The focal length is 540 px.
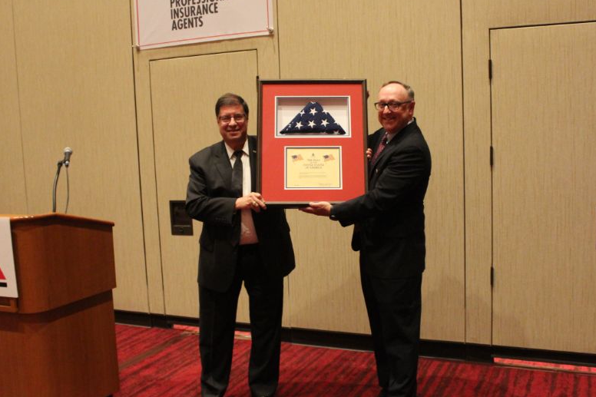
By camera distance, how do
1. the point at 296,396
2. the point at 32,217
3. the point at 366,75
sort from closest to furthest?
1. the point at 32,217
2. the point at 296,396
3. the point at 366,75

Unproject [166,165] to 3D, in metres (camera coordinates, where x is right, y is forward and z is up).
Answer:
(-0.98, 4.08, 0.25)

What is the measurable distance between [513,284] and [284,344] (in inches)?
61.5

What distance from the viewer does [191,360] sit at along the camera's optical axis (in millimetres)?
3463

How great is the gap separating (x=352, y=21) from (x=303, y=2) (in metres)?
0.37

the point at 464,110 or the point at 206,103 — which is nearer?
the point at 464,110

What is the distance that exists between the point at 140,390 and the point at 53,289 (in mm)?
957

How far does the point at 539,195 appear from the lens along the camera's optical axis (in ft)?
10.1

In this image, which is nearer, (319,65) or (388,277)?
(388,277)

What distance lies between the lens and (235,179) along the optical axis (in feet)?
8.43

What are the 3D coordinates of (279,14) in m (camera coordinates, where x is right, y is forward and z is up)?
(-0.12, 3.60, 1.23)

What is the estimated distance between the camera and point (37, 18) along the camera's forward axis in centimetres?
446

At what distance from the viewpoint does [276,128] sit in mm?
2520

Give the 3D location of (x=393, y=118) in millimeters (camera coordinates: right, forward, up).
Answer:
(421, 2357, 352)

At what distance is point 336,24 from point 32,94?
2704 millimetres

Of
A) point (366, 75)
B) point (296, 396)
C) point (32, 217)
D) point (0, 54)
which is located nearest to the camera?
point (32, 217)

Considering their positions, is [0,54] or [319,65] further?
[0,54]

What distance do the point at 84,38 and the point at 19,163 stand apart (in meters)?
1.27

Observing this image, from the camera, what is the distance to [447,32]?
3180mm

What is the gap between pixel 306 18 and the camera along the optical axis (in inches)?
139

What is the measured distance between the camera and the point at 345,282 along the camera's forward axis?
358cm

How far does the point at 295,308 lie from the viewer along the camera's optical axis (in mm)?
3737

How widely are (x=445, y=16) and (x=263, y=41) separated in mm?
1211
